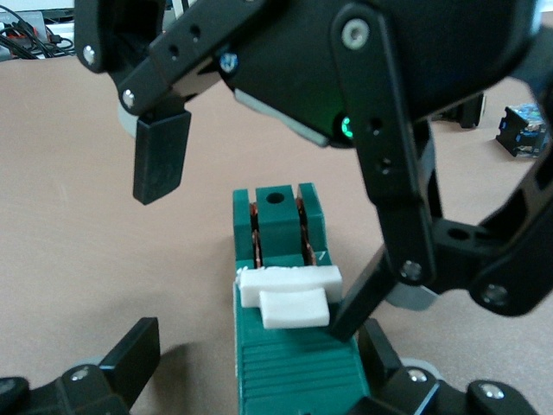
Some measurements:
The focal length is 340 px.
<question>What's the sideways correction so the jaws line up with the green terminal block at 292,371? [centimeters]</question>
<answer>About 1.5cm to the right.</answer>
